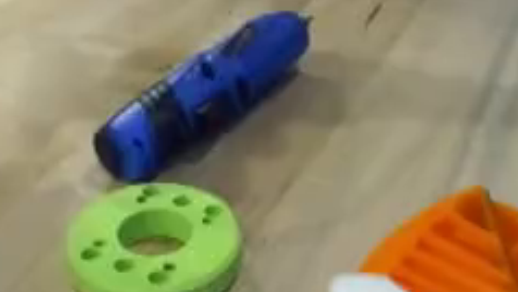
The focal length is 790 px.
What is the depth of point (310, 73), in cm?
59.8
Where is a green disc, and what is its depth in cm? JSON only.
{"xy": [155, 234], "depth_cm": 42.8}
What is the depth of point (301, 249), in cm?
43.5
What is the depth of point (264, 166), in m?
0.497
